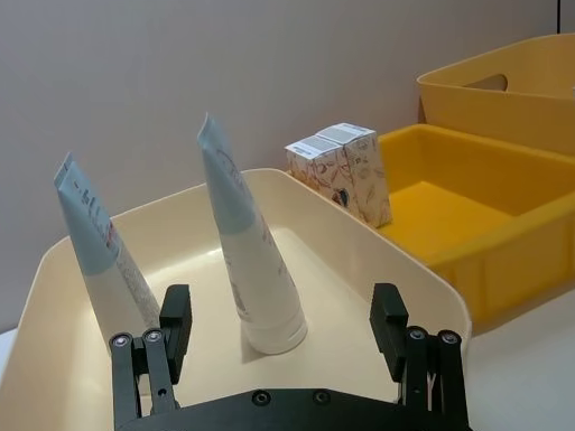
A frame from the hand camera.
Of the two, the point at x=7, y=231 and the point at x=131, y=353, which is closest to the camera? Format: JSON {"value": "point at x=131, y=353"}
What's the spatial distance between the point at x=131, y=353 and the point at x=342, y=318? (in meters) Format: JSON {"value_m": 0.221}
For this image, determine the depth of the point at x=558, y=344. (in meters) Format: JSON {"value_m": 0.284}
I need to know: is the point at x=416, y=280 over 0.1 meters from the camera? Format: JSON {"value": true}
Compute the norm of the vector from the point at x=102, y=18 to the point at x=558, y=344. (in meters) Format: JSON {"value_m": 0.442}
